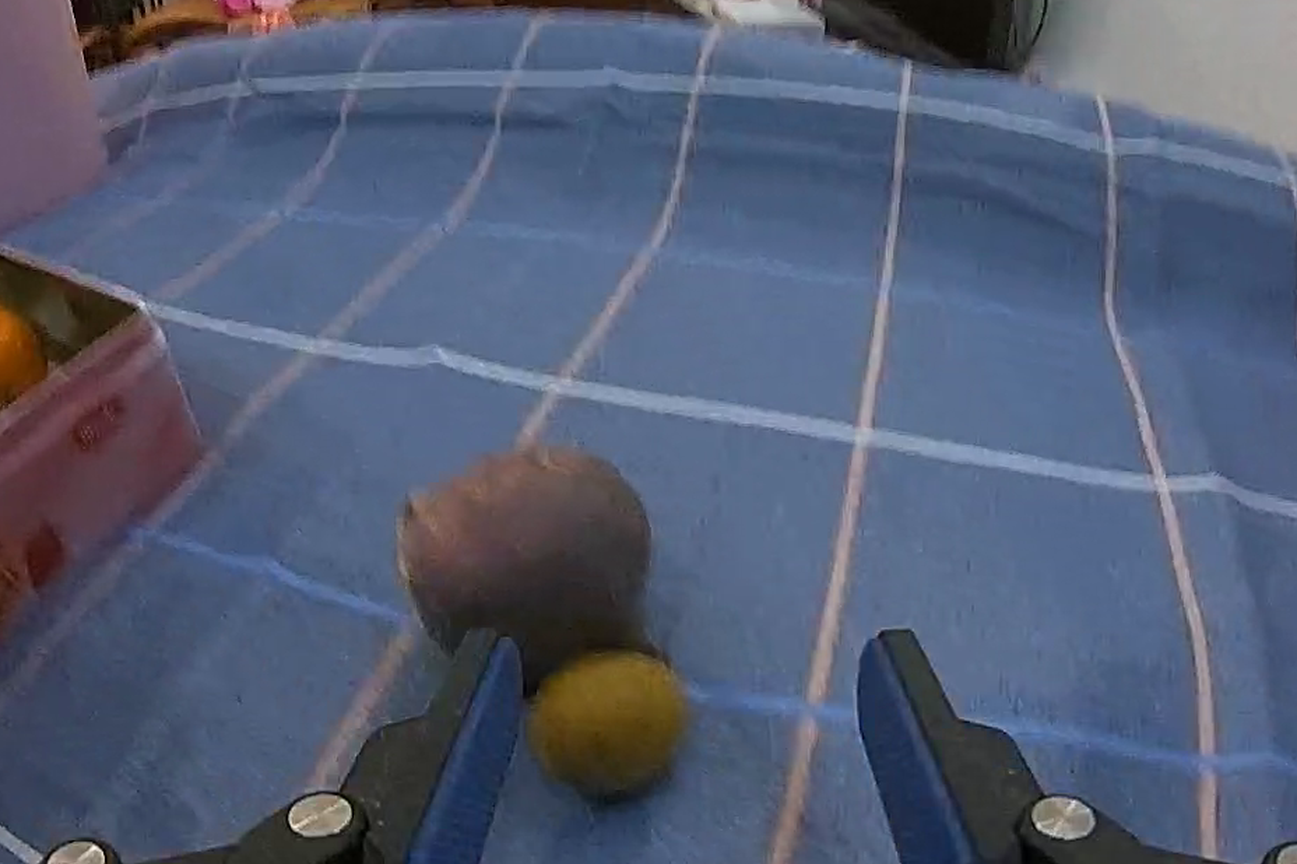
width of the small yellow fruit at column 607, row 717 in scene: 26 mm
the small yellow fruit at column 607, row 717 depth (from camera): 142 mm
